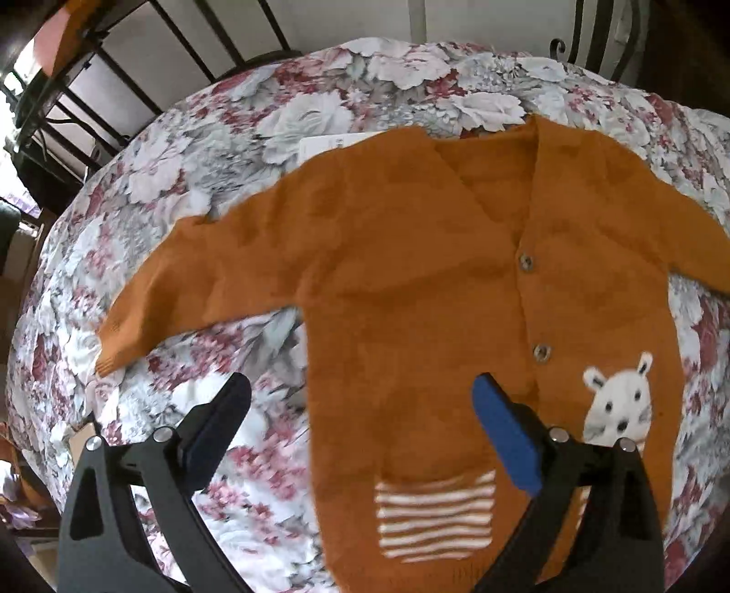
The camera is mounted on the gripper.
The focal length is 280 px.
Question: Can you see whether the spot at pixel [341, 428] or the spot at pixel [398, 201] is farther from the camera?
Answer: The spot at pixel [398, 201]

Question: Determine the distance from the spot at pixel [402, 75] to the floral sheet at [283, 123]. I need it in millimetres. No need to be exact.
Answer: About 161 mm

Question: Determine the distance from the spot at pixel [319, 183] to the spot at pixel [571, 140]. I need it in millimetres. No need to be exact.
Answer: About 270 mm

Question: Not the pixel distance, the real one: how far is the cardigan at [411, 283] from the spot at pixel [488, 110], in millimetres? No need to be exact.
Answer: About 231 mm

